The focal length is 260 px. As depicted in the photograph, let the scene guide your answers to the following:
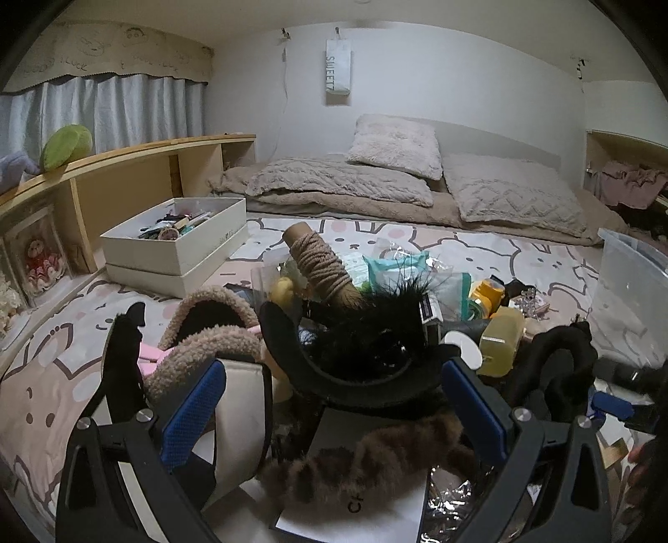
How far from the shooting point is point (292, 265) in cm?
34.8

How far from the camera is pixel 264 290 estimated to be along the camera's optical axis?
0.35m

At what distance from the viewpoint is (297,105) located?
1.04 metres

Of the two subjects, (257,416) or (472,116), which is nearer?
(257,416)

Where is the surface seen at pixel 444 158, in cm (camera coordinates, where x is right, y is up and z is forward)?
(50.6, 56.9, 95.9)

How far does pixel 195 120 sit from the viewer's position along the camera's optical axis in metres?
1.02

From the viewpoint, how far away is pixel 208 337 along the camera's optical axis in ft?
0.65

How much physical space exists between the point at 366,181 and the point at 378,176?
0.198ft

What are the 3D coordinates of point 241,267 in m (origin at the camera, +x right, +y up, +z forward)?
(-0.198, 0.041, 0.539)

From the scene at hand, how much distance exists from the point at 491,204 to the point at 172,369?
97.6 centimetres

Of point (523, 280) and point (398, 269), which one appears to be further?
point (523, 280)

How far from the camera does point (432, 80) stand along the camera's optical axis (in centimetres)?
85.7

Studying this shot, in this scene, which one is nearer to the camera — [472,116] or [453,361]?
[453,361]

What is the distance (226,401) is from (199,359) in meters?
0.08

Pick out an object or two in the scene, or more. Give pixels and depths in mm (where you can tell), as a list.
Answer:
- cartoon-print bedsheet (63, 376)
- rope spool (322, 263)
- beige fleece bag (209, 334): 200 mm
- wooden shelf (125, 176): 646 mm
- clear plastic bin (630, 284)
- white box (175, 238)

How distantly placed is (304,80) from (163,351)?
1.31 meters

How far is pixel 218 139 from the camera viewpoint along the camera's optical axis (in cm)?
85.7

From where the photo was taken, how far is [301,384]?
0.433ft
